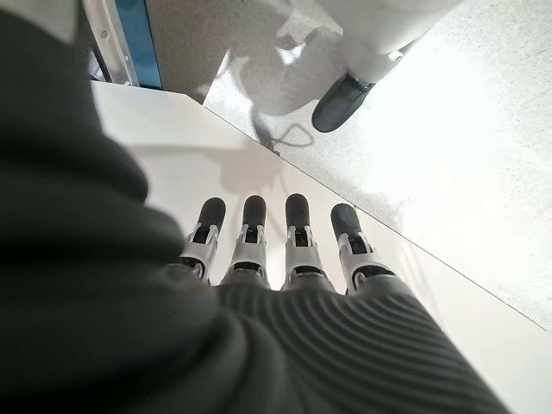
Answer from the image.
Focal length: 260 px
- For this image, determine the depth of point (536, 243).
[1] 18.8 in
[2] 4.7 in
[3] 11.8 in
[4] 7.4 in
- 1
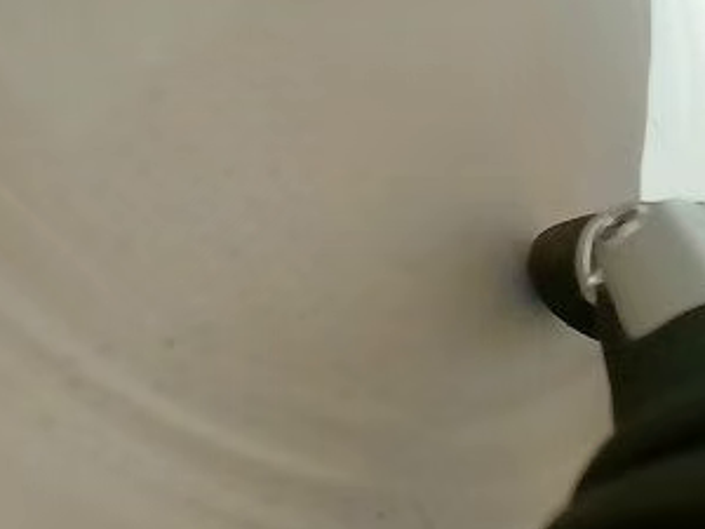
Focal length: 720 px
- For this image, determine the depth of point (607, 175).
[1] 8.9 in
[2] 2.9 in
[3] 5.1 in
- 3
